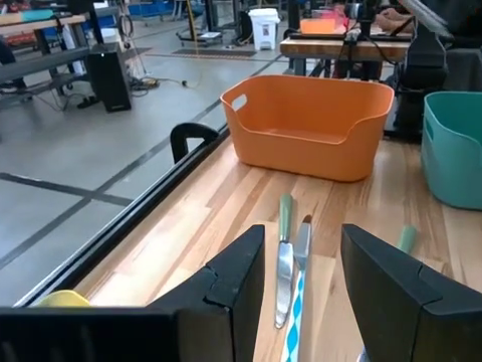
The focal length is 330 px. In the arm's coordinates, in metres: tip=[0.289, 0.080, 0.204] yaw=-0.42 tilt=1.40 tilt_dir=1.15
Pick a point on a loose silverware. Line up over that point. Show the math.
Loose silverware: at (284, 256)
Where the gripper would land: below the picture
Error right in the picture: about -0.006 m
Error up in the picture: about 0.217 m
Picture right, in the arm's axes = (cos(yaw), sin(yaw)) = (cos(-0.42), sin(-0.42)) = (0.913, -0.408)
Picture up, in the arm's axes = (-sin(yaw), cos(yaw)) = (0.408, 0.913)
Move = error right * picture right + error up * picture up = -0.006 * (0.913, -0.408) + 0.217 * (0.408, 0.913) = (0.083, 0.201) m
Target = tip + move = (0.289, 0.080) + (0.083, 0.201) = (0.372, 0.281) m
Distance to move = sqrt(0.083^2 + 0.201^2) = 0.217 m
Already lined up (within 0.02 m)? 0.217 >= 0.02, so no
